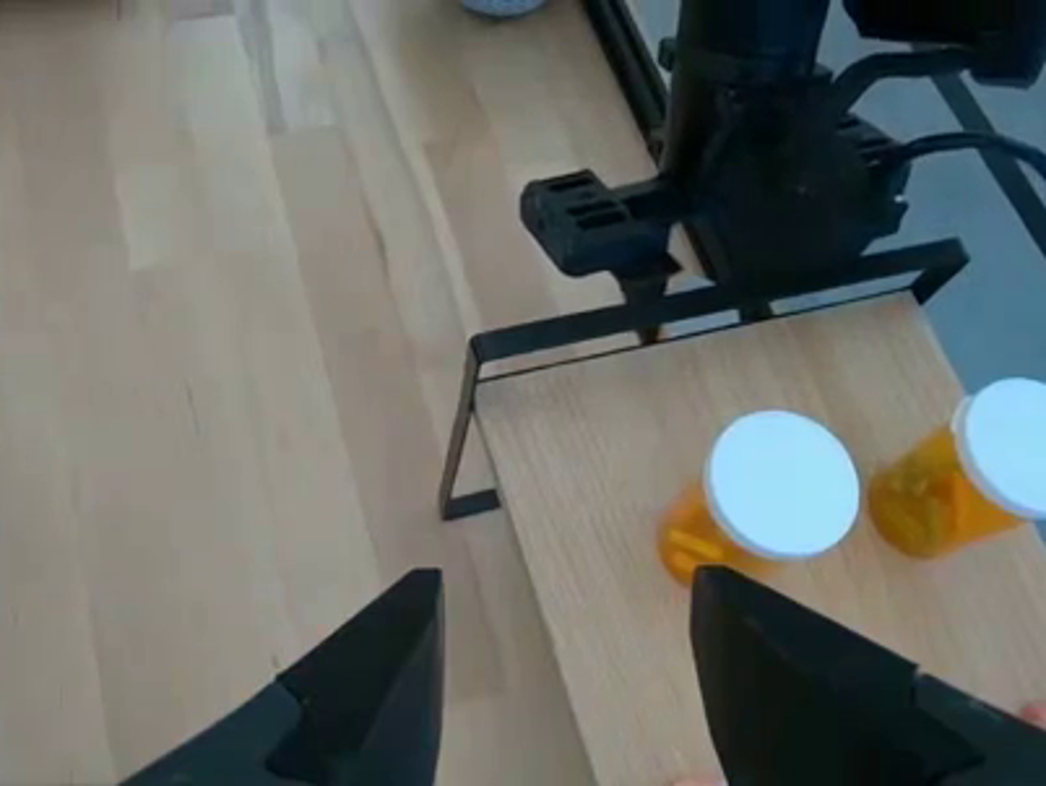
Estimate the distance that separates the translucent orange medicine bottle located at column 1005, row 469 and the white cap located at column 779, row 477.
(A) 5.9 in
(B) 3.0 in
B
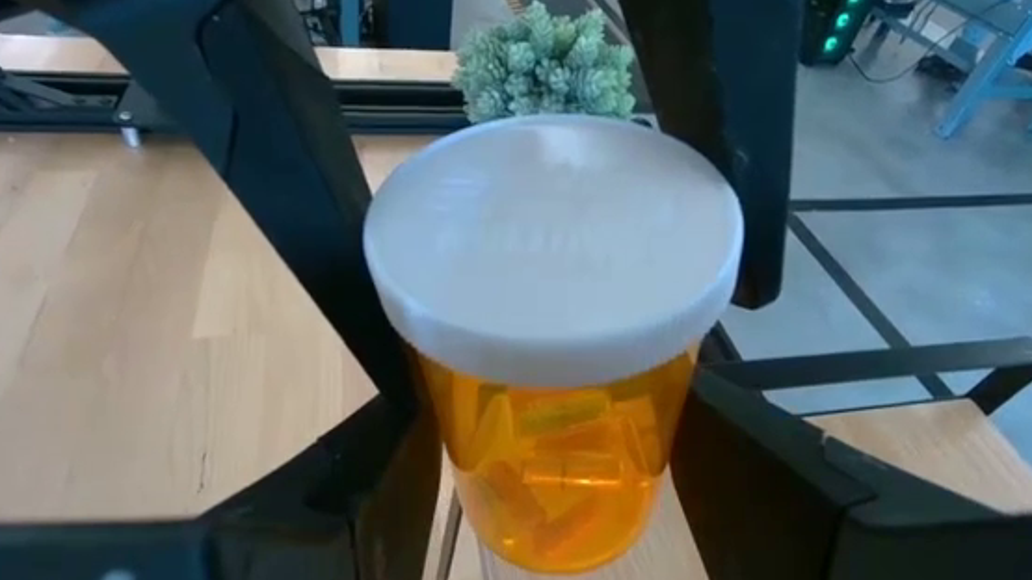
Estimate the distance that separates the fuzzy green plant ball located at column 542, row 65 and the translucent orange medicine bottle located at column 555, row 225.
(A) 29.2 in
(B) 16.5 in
B
